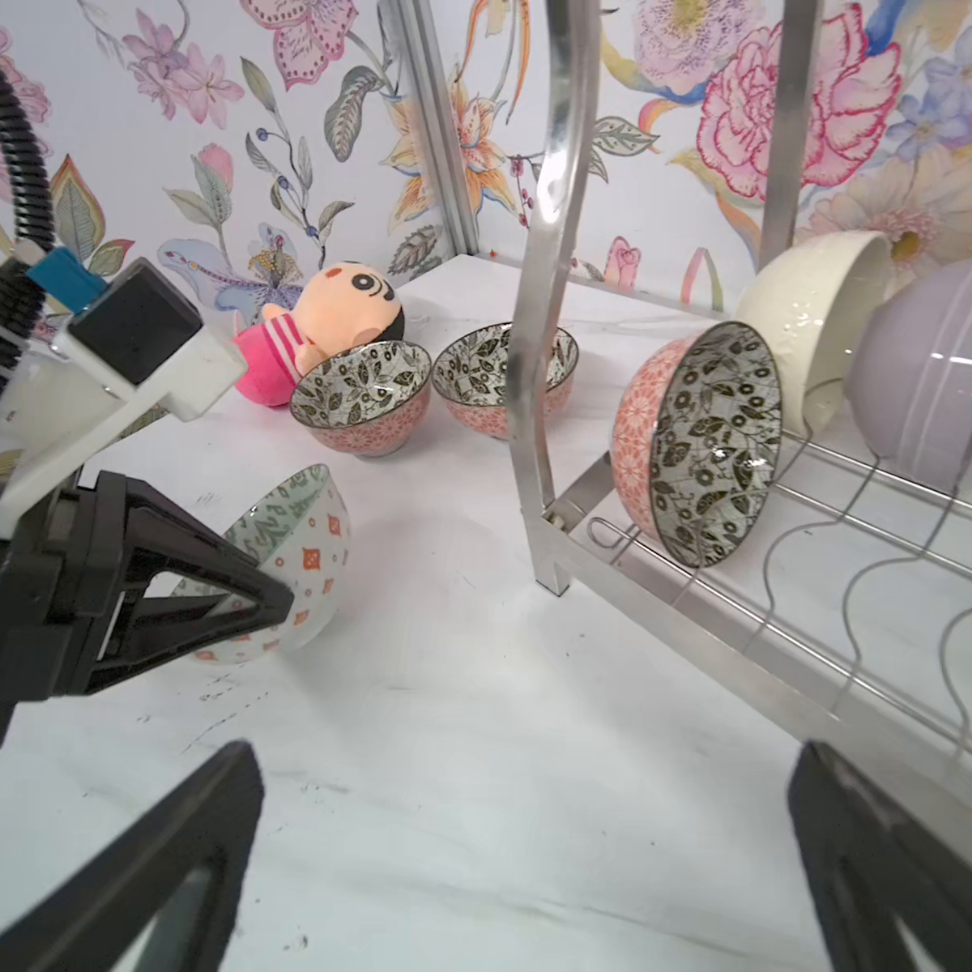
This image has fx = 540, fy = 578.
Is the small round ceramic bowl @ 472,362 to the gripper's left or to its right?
left

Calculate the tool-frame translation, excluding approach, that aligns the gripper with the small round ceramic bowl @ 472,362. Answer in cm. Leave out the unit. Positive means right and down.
[-3.6, 5.3]

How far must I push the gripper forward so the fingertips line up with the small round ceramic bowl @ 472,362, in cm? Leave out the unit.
39.5

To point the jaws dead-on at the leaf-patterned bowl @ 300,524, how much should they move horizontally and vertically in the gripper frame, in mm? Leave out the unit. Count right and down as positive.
[-104, 57]

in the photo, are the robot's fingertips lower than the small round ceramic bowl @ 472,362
yes

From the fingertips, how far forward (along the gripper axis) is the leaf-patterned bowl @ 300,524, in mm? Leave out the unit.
162

